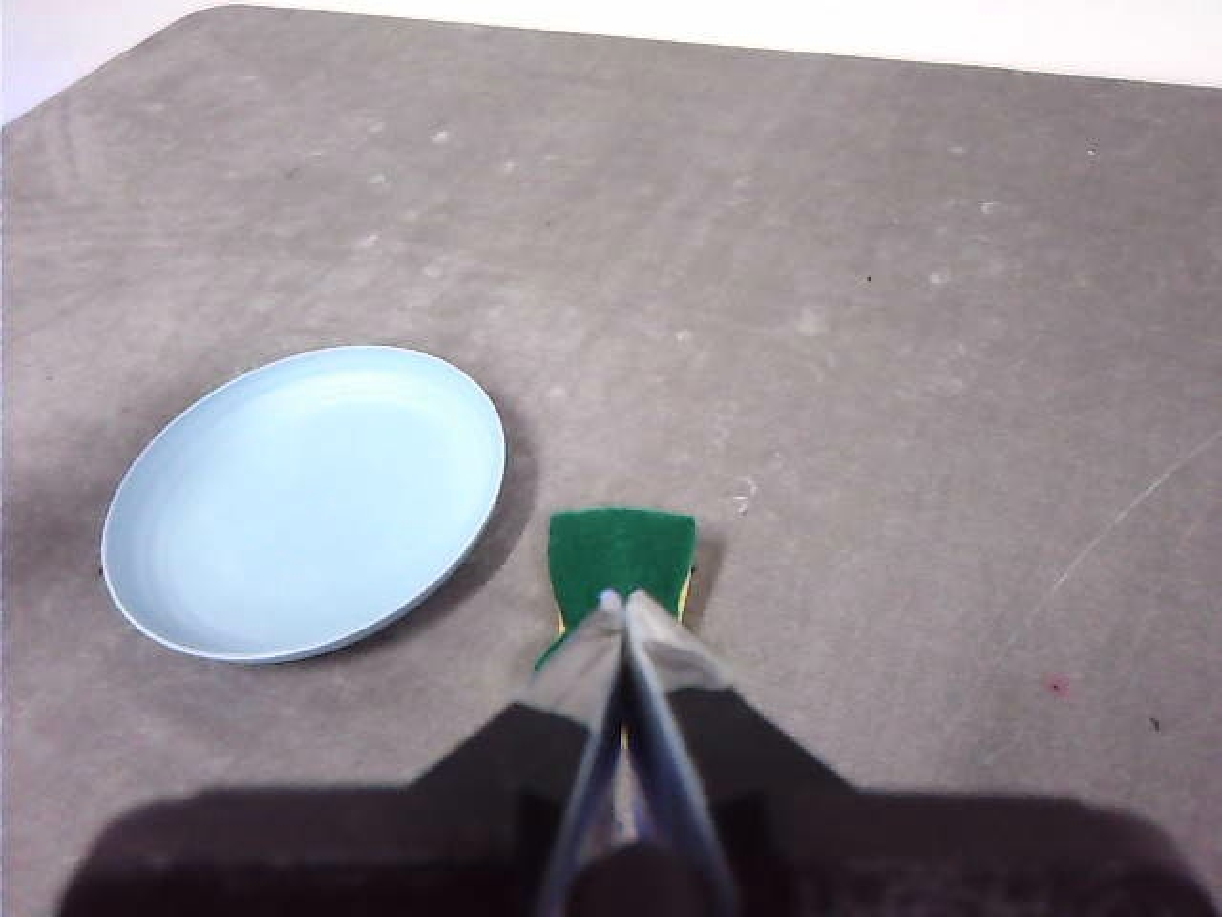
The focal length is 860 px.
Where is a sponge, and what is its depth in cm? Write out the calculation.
Pixel: (621, 549)
Opposite edges: (552, 584), (685, 597)
Apparent span = sqrt((685 - 552)**2 + (597 - 584)**2) = 134 px
True span ~ 6.0 cm
Distance = focal length * true span / apparent span = 860 * 6.0 / 134 = 38.5 cm
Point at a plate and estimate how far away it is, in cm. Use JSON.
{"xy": [316, 495], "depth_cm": 45.1}
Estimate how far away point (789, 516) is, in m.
0.42
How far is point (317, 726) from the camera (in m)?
0.37
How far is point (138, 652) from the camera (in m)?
0.41
